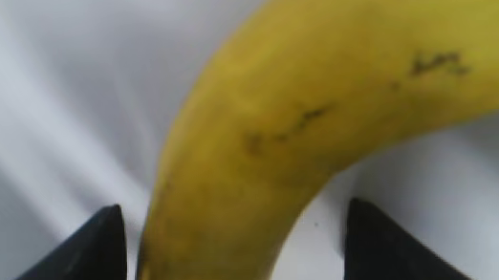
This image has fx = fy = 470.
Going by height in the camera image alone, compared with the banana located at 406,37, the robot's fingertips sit lower.
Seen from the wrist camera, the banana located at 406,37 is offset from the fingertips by 1.1 in right.
